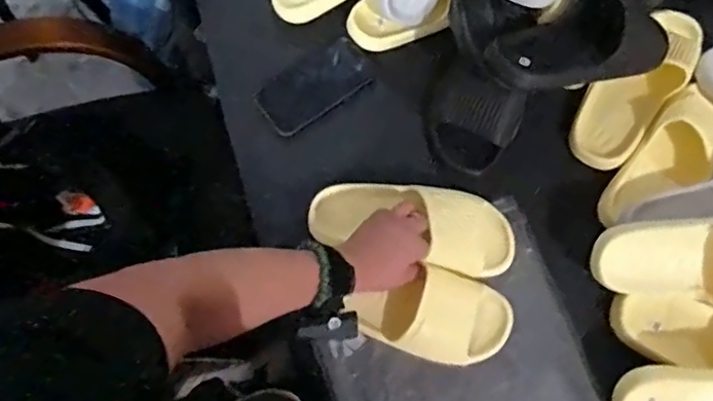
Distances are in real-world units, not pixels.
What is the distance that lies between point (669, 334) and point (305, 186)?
0.487 m

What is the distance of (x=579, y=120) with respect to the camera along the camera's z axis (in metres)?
0.757

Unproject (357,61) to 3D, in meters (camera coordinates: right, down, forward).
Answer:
(0.001, -0.195, 0.804)

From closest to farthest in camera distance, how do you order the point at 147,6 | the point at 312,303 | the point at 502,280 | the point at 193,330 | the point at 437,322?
the point at 193,330 < the point at 312,303 < the point at 437,322 < the point at 502,280 < the point at 147,6

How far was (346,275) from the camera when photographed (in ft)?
1.930

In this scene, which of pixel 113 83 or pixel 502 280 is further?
pixel 113 83

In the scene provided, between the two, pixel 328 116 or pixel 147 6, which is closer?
pixel 328 116

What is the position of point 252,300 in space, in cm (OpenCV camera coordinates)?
(-9.7, 9.3, 53.6)

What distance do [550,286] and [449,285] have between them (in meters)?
0.148

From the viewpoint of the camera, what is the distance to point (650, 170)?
73.4 cm

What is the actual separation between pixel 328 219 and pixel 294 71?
235 mm

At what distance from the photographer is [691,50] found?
783mm

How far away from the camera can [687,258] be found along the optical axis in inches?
26.24

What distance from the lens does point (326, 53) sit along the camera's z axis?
80.9 cm

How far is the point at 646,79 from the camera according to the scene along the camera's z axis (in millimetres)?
765

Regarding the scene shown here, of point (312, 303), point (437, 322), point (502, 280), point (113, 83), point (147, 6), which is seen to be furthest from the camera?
point (113, 83)

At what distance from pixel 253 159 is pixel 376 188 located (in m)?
0.181

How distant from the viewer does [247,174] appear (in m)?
0.789

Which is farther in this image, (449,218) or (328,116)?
(328,116)

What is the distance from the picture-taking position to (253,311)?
539 mm

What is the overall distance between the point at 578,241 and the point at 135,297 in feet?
1.799

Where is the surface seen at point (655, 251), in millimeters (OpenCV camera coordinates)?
(349, 59, 670)

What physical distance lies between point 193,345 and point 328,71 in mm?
449
